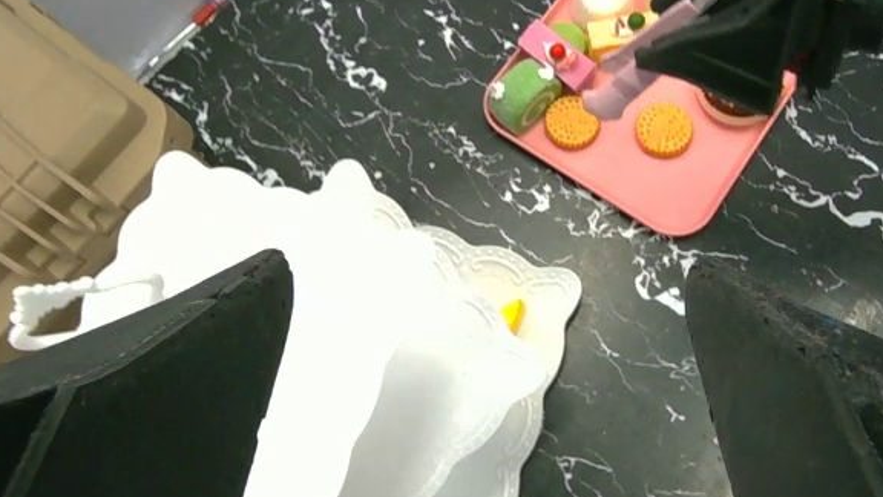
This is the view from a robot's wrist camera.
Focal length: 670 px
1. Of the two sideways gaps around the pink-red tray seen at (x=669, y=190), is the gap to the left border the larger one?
yes
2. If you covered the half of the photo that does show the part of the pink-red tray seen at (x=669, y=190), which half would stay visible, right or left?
left
